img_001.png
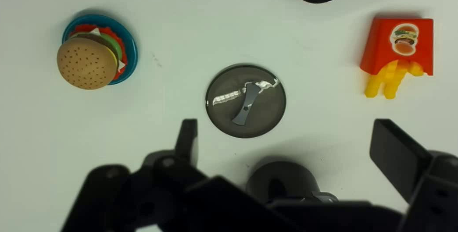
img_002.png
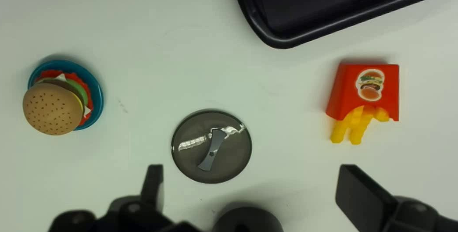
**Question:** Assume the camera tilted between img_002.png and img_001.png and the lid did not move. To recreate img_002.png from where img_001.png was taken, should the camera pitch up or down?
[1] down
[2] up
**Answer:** [2] up

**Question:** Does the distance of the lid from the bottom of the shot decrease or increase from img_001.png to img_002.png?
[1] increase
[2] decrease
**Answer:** [2] decrease

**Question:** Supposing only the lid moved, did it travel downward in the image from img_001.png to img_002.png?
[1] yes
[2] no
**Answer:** [1] yes

